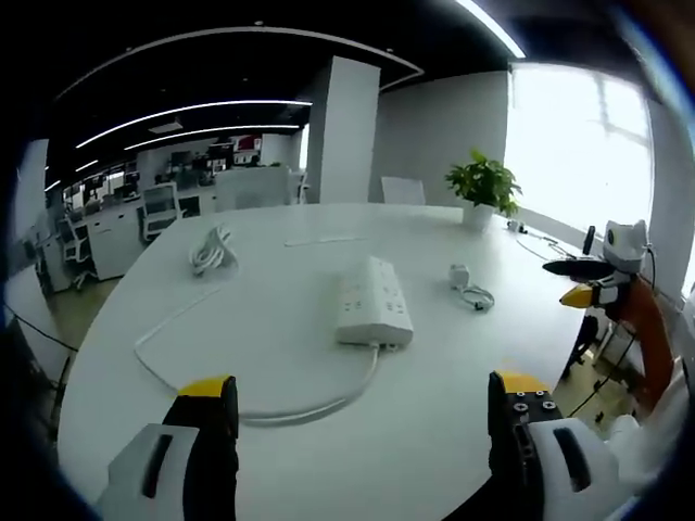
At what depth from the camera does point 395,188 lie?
1568mm

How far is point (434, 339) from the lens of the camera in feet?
0.92

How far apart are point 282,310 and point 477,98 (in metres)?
2.97

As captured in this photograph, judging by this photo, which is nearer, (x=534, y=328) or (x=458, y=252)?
(x=534, y=328)

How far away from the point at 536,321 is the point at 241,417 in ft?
1.51

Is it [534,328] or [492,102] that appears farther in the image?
[492,102]

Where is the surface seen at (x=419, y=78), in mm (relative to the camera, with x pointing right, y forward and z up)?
(918, 2400, 2813)

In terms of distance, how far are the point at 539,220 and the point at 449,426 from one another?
2.29 metres

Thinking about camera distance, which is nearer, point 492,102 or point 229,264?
point 229,264

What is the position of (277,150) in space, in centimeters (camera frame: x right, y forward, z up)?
(-196.5, 485.6, 294.7)

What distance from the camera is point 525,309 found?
0.35 m

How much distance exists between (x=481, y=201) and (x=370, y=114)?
2.46m

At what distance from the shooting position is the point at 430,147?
2.68 meters

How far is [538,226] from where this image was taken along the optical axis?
1.65 meters

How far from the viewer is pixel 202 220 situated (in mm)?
755

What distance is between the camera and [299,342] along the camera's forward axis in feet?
0.85

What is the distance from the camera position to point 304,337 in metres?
0.27
